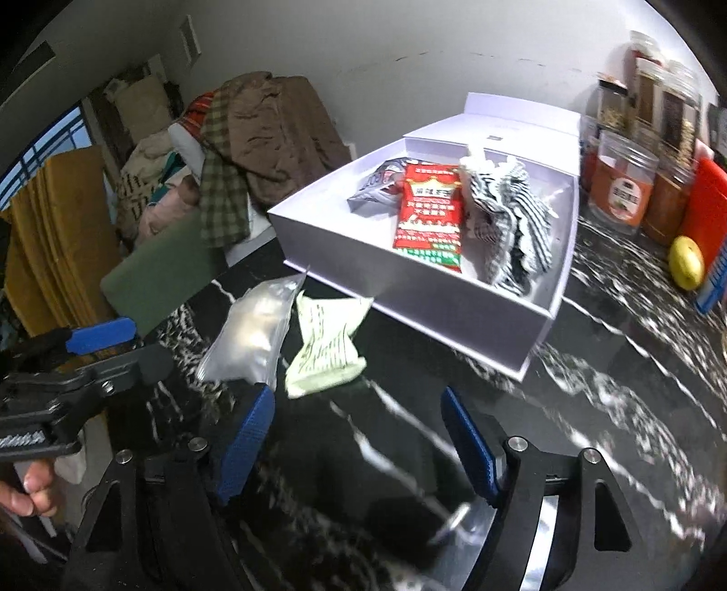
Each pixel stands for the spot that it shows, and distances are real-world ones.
[INFO] Distance (the spot at pixel (496,284), the spot at pixel (187,418)): 23.8 cm
[INFO] more distant: the spot at pixel (469,441) or the spot at pixel (430,338): the spot at pixel (430,338)
[INFO] camera-to-spot at pixel (496,284) distance: 17.1 cm
[INFO] the spot at pixel (259,524) → the spot at pixel (469,441) length: 12.4 cm
